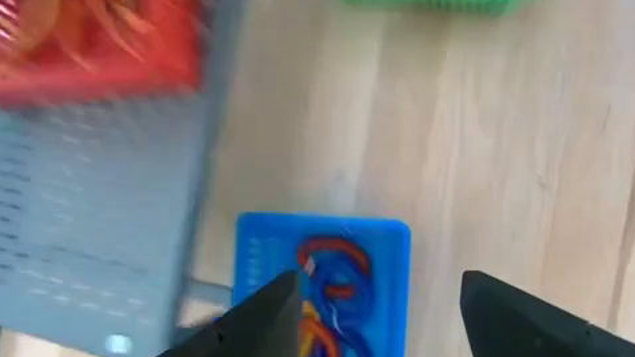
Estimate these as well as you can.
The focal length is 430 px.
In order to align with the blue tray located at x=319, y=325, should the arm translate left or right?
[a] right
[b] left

b

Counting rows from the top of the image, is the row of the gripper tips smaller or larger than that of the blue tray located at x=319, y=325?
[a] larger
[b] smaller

b

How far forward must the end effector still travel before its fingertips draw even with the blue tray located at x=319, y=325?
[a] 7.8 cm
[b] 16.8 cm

b

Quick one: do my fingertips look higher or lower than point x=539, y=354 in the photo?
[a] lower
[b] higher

b

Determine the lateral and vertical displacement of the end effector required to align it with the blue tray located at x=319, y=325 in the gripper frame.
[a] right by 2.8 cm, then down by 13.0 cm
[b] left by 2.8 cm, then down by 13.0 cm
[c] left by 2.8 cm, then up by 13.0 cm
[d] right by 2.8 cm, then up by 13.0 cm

b

